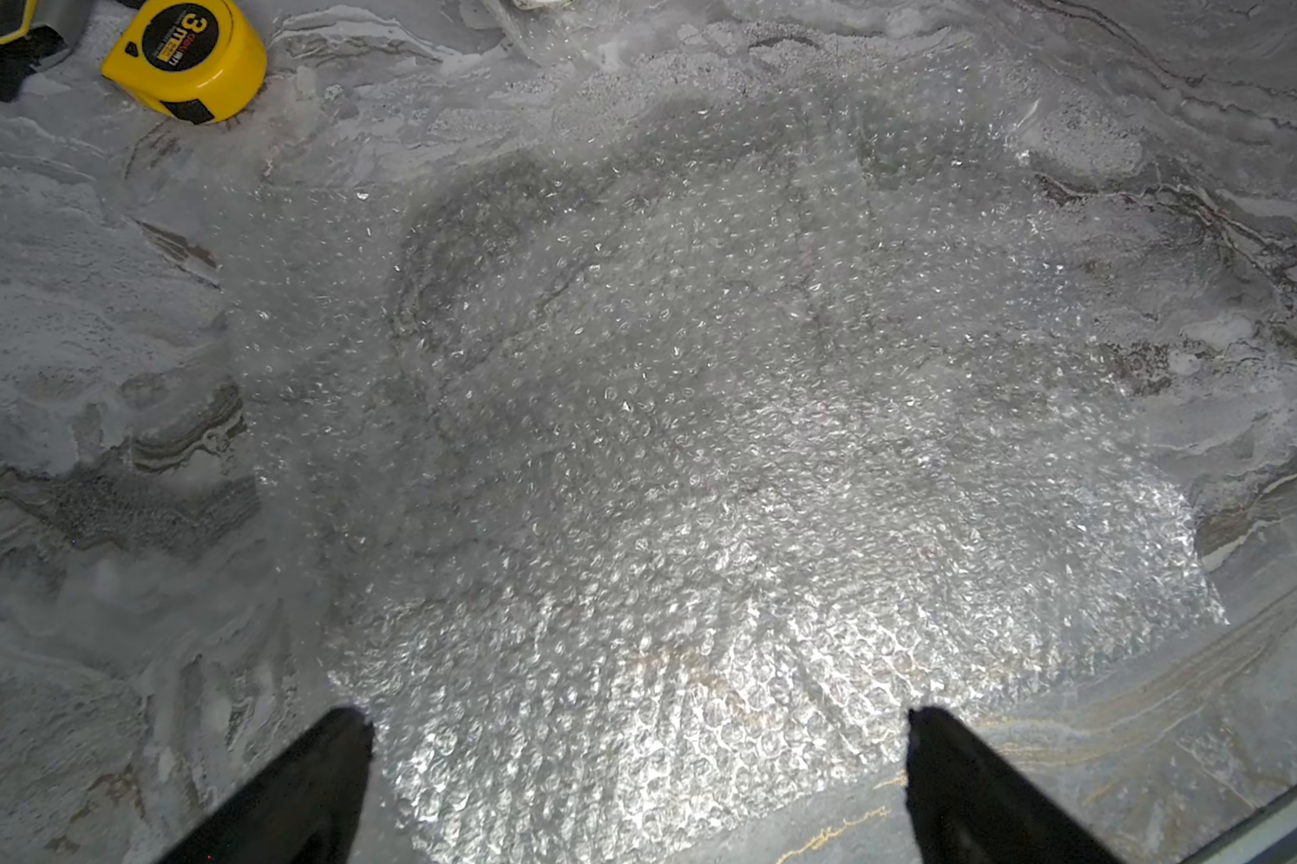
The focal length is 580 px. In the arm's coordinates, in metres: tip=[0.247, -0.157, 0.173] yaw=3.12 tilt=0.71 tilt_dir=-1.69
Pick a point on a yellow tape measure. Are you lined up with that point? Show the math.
Yellow tape measure: at (187, 49)
Where the gripper would land if lowered straight down: (614, 644)
Offset right in the image ≈ -0.198 m
Offset up in the image ≈ 0.248 m
Image right, in the arm's axes = (cos(yaw), sin(yaw)) = (cos(3.12), sin(3.12)) = (-1.000, 0.022)
Image up, in the arm's axes = (-sin(yaw), cos(yaw)) = (-0.022, -1.000)
Move = offset right × image right + offset up × image up = -0.198 × (-1.000, 0.022) + 0.248 × (-0.022, -1.000) = (0.193, -0.252) m
Target = tip + move = (0.247, -0.157) + (0.193, -0.252) = (0.440, -0.409) m
Length of the move = √(0.193² + (-0.252)²) = 0.317 m
Lined up (within 0.02 m)? 0.317 ≥ 0.02, so no
